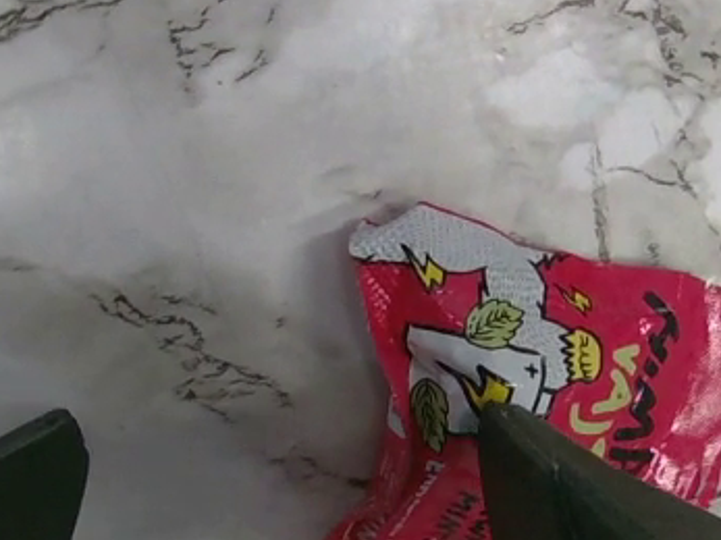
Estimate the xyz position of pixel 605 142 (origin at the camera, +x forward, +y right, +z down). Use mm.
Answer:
(167, 49, -25)

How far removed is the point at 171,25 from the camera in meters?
0.140

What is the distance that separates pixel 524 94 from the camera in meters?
0.160

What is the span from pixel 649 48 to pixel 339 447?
10.0 centimetres

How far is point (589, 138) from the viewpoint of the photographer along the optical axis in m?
0.166

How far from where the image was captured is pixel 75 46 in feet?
0.446

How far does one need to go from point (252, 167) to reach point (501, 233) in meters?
0.050

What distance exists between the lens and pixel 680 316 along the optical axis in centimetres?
17.3

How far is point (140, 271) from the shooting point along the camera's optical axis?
0.146 metres

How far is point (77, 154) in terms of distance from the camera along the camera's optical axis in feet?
0.456

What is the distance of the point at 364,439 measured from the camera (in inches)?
6.49

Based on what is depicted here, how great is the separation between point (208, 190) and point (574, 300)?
7.3 centimetres

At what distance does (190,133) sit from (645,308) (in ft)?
0.316

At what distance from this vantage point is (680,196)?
175mm

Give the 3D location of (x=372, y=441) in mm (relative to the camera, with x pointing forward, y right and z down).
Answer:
(165, 2, 35)

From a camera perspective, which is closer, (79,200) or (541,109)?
(79,200)

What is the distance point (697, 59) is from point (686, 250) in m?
0.039

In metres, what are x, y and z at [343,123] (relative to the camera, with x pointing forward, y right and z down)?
(0.151, -0.003, -0.027)

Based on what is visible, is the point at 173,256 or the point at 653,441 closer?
the point at 173,256
